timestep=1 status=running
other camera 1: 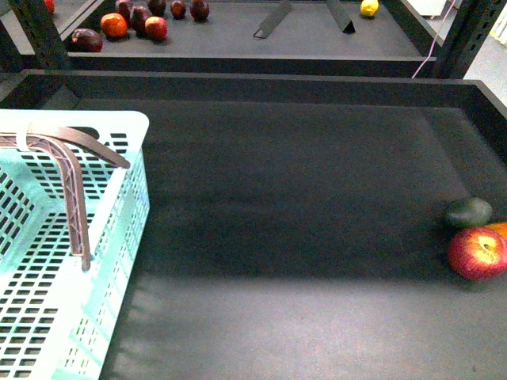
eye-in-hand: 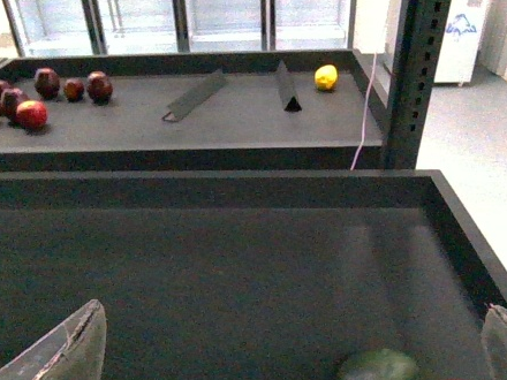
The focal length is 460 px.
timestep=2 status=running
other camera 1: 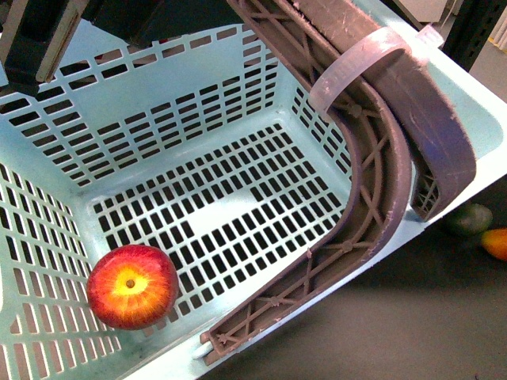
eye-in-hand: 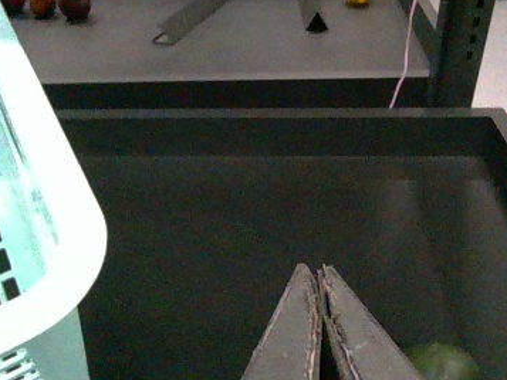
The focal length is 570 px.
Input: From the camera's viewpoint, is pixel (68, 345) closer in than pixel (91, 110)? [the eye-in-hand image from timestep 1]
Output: yes
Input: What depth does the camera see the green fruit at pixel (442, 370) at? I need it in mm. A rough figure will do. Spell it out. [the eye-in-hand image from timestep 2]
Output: four hundred ninety-three millimetres
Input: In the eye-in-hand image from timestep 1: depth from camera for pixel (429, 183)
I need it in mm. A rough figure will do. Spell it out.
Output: eight hundred thirty-five millimetres
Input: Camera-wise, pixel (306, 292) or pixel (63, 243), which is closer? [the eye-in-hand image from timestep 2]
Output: pixel (306, 292)
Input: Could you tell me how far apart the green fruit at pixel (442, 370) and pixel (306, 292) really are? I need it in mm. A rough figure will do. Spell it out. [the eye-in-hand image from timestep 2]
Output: four hundred fifty-six millimetres
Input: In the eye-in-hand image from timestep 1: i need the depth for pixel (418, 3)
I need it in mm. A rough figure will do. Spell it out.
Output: seven hundred twenty-eight millimetres
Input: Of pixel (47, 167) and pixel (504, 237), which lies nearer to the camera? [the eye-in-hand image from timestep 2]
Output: pixel (47, 167)
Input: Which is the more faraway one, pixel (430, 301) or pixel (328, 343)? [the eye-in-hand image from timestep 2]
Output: pixel (430, 301)
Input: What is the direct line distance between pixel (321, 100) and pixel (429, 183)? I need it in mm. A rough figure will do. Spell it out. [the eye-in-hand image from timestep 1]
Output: five hundred seventy-three millimetres
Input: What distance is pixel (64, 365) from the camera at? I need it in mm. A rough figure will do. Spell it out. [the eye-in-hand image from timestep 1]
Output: seventy-eight millimetres
